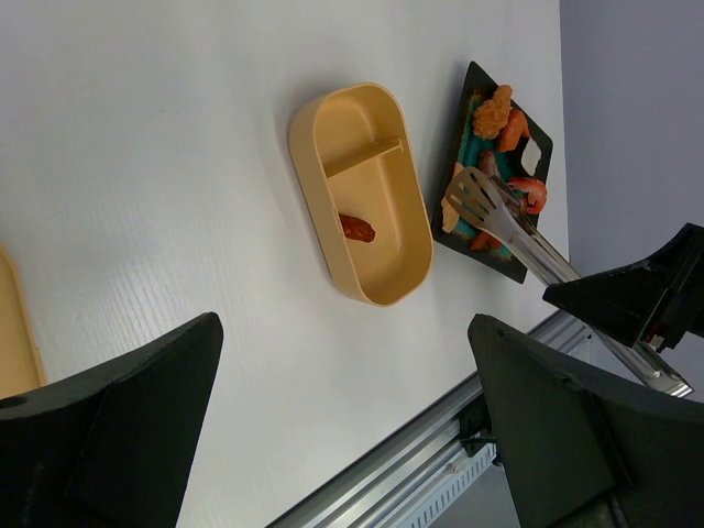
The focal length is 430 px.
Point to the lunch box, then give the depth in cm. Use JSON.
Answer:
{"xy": [363, 209], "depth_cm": 40.7}

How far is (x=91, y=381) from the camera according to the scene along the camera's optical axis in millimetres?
86

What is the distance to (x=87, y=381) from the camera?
0.283 ft

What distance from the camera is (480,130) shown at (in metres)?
0.477

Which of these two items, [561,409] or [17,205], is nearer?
[561,409]

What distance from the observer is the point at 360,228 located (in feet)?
1.272

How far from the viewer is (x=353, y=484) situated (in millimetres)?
442

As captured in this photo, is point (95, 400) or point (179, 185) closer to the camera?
point (95, 400)

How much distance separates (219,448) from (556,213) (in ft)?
1.942

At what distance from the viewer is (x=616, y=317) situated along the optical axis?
0.341 metres

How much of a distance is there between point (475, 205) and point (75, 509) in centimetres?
41.2

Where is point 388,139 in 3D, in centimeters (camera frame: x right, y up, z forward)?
(3.2, 11.9, 39.6)

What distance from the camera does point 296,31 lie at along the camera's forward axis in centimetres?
34.6

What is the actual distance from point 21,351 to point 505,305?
1.768ft

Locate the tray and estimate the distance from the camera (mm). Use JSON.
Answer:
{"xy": [481, 98], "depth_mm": 494}

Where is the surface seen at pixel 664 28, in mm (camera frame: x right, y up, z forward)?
(438, 338, 598)

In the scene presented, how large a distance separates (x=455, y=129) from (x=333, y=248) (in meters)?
0.212

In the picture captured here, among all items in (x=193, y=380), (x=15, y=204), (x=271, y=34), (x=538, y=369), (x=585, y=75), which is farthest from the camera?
(x=585, y=75)

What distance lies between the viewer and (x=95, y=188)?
267 mm
